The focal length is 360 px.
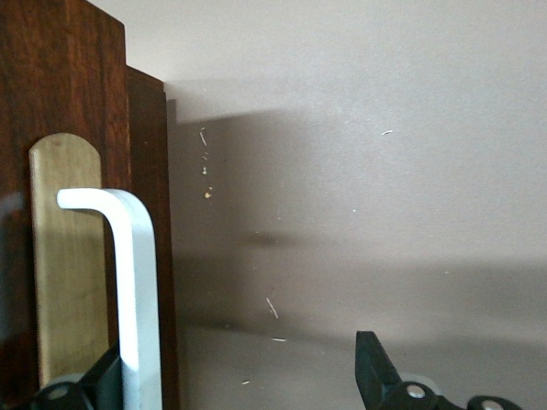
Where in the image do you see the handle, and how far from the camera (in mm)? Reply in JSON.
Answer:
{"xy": [133, 292], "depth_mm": 124}

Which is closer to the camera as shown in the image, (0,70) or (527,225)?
(0,70)

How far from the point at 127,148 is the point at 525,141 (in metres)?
0.220

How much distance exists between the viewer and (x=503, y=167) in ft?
0.680

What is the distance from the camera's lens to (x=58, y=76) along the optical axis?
14.6 centimetres

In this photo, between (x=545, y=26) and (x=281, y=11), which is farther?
(x=281, y=11)

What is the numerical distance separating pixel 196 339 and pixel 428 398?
22.7cm

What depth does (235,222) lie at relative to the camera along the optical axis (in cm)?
27.4

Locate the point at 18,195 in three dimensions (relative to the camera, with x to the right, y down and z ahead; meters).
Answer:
(-0.094, -0.003, 0.131)

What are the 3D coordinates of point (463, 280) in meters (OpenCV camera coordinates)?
(0.118, 0.046, 0.218)

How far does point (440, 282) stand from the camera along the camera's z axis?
22.3cm

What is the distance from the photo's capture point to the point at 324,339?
253 millimetres

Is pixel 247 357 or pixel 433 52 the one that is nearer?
pixel 433 52

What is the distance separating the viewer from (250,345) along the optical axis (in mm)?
274

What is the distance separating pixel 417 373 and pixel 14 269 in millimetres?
231

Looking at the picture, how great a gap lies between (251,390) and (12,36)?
0.869 feet

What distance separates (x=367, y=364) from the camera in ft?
0.420

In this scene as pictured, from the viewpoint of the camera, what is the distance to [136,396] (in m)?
0.123
